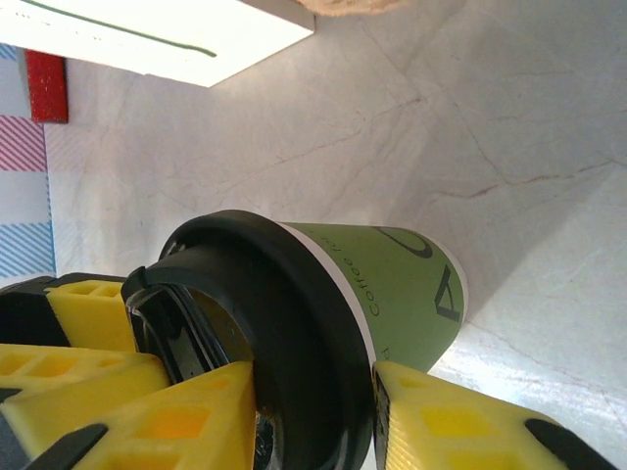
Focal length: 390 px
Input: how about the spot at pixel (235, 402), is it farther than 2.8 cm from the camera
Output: Yes
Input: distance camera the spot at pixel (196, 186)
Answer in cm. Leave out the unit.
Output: 32.0
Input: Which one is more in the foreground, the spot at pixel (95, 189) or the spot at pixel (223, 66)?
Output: spot at pixel (223, 66)
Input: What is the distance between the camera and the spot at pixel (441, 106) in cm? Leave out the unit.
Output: 17.7
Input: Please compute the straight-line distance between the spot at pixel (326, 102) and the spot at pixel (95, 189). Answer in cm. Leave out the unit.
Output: 37.2
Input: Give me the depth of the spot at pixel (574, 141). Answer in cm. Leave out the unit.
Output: 14.4
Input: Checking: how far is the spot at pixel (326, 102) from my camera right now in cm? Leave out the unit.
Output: 22.1
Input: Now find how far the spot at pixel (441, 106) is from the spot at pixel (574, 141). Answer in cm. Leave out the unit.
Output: 5.7
